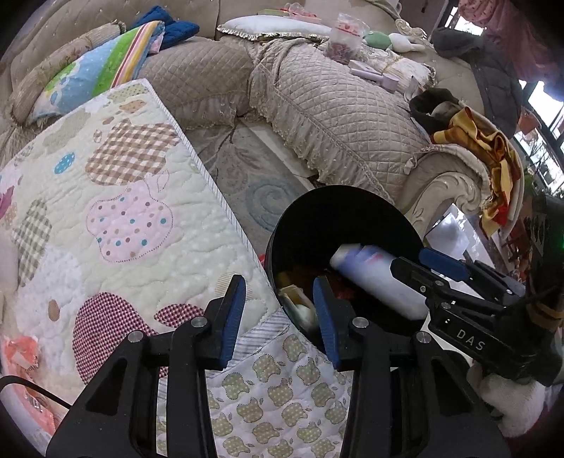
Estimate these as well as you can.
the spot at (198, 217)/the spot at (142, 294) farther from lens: spot at (198, 217)
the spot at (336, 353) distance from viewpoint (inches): 3
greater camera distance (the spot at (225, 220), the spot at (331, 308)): spot at (225, 220)
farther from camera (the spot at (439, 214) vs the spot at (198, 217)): spot at (439, 214)
